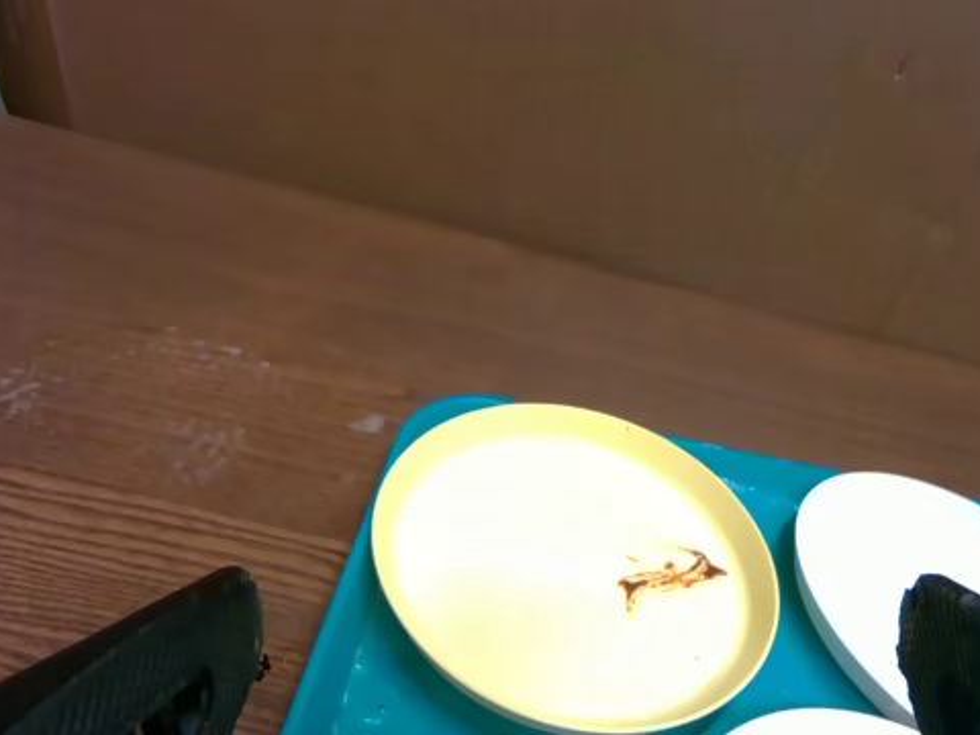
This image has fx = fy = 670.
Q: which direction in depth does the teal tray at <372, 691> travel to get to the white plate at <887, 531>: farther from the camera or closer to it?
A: farther
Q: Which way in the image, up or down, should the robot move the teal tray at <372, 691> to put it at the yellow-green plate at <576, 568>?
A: up
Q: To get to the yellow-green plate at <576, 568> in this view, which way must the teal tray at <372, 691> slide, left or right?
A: right
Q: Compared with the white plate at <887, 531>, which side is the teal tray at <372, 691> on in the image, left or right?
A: left
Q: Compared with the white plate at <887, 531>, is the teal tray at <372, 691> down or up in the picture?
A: down
